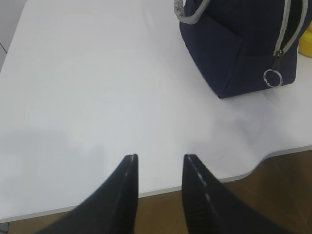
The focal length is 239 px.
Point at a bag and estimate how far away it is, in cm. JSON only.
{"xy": [244, 43], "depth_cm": 33.0}
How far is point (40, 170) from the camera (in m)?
0.353
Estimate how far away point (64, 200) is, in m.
0.325
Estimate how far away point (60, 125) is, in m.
0.402
